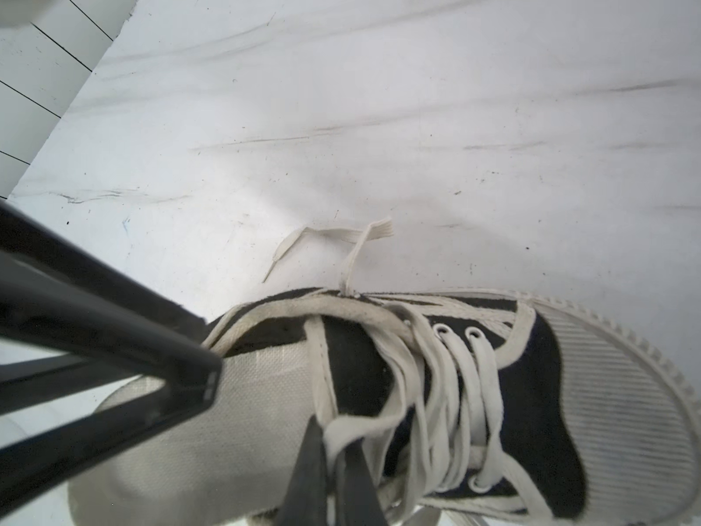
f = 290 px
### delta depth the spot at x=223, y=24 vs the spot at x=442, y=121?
106 mm

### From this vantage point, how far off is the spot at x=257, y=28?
300 mm

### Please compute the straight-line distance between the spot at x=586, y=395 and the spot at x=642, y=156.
135 mm

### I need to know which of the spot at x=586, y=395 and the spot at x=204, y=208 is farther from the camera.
The spot at x=204, y=208

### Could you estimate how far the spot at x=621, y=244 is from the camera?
166 mm

